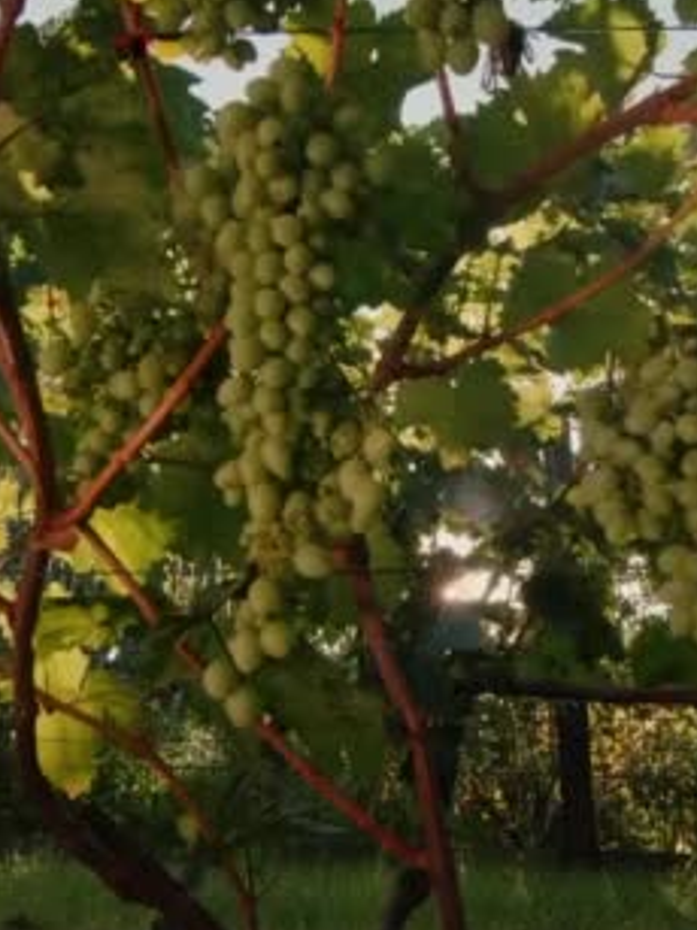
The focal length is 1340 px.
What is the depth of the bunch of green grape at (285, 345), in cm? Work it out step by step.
Opposite edges: (279, 60), (285, 576)
Actual span ≈ 34.8 cm
Span in the image = √((285 − 279)² + (576 − 60)²) = 516 px
Depth = focal length × actual span / span in the image = 1340 × 34.8 / 516 = 90.4 cm
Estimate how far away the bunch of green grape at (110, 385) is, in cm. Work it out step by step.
Opposite edges: (92, 294), (91, 475)
Actual span ≈ 15.5 cm
Span in the image = √((92 − 91)² + (475 − 294)²) = 181 px
Depth = focal length × actual span / span in the image = 1340 × 15.5 / 181 = 114.8 cm
